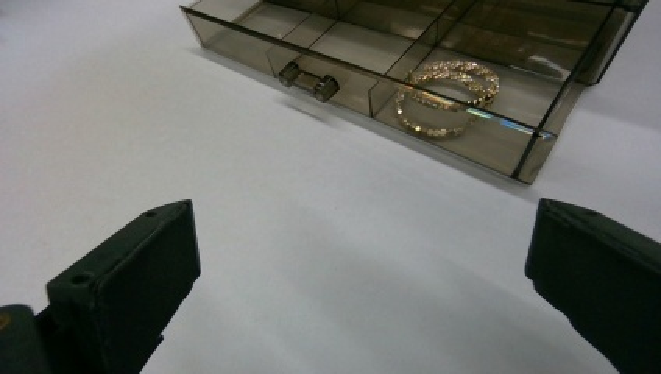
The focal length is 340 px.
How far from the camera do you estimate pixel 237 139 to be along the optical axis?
0.601ft

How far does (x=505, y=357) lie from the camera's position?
106 millimetres

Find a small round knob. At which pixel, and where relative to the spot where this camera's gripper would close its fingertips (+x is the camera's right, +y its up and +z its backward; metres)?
[309,80], offset (-0.019, 0.062, -0.064)

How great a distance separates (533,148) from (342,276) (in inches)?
3.37

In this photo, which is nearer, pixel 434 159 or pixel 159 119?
pixel 434 159

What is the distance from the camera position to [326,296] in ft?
0.41

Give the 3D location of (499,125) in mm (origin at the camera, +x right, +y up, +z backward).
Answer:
(63, 23, -125)

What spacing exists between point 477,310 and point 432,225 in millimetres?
36

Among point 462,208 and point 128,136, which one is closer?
point 462,208

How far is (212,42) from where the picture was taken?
0.754 ft

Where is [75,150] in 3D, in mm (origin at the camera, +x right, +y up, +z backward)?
(-151, 21, -199)

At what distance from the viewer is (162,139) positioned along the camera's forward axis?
0.19 metres

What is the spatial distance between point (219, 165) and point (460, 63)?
0.14m

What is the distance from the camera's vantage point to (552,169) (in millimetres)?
143

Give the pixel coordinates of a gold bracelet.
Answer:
[446,95]

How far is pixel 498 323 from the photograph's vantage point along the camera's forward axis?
0.11 metres

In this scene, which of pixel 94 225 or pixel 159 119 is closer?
pixel 94 225

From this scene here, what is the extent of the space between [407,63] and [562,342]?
14.3 cm

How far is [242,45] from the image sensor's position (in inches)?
8.02
